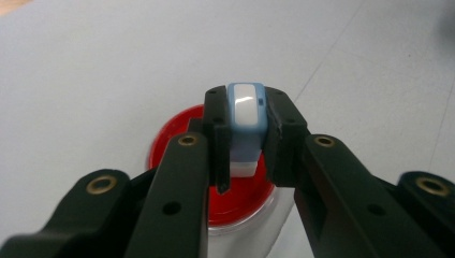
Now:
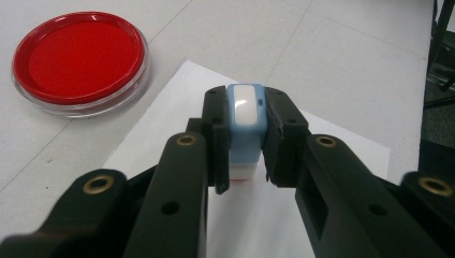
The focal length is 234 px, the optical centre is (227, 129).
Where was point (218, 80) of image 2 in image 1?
hidden
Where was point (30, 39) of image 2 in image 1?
[162, 137]
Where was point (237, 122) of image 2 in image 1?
moved
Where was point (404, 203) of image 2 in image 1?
on the gripper
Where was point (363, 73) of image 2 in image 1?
out of view
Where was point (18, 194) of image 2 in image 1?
out of view
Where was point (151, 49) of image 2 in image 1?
hidden
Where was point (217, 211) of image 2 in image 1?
out of view
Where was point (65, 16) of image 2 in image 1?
[194, 109]
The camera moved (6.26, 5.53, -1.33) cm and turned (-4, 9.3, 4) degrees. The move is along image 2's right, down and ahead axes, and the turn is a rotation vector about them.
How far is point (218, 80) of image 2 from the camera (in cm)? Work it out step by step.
Match in image 1: hidden, so can't triangulate
Estimated depth ≈ 16.2 cm
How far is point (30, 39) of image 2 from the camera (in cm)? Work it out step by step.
Match in image 1: (162, 137)
Lens distortion: small
Without the rotation = (162, 137) rotated by (4, -9.3, -4) degrees = (119, 127)
Shift in x = 119 - 30 = 89 px
Pixels from centre = 119 - 227 = -108 px
Depth = (focal length * move right - pixels from centre * move ahead) / shift = (234 * 6.26 - (-108) * (-1.33)) / 89 = (1464.84 - 143.64) / 89 = 1321.2 / 89 = 14.8 cm
